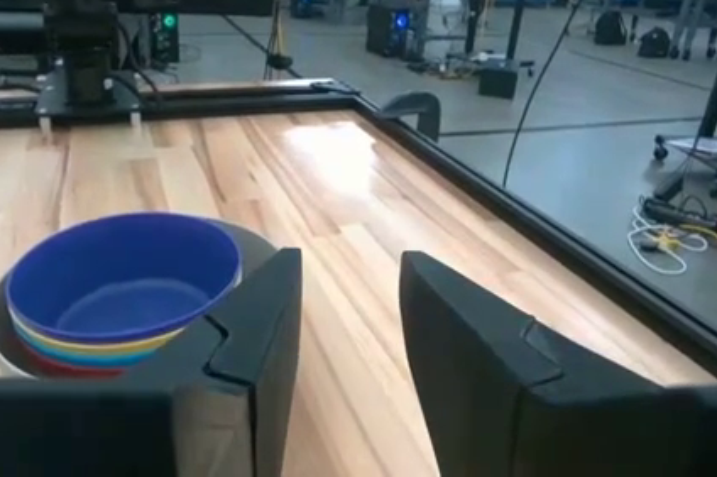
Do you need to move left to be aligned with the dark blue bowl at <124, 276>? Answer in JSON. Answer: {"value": true}
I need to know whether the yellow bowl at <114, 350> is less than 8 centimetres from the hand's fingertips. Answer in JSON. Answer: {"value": false}
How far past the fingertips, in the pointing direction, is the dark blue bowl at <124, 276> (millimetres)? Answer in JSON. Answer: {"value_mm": 200}
